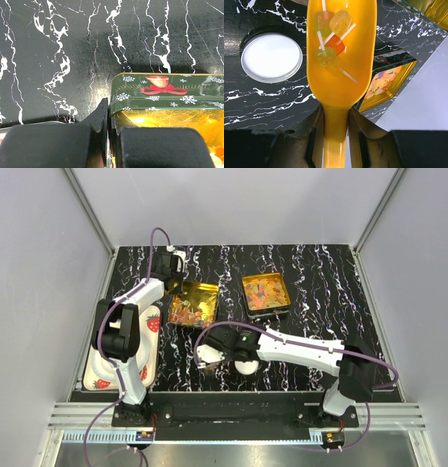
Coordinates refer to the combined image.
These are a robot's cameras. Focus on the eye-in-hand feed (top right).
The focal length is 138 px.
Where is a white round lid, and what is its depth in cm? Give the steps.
Position in the image: (272, 57)
Opposite edges: (244, 47), (298, 69)
Apparent span = √((298 − 244)² + (69 − 47)²) = 58 px
Actual span ≈ 8.6 cm
Distance = focal length × actual span / apparent span = 138 × 8.6 / 58 = 20.5 cm
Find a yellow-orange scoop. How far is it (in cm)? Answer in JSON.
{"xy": [337, 88], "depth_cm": 12.0}
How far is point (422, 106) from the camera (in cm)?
61.7
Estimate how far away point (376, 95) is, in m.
0.49
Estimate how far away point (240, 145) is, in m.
0.04
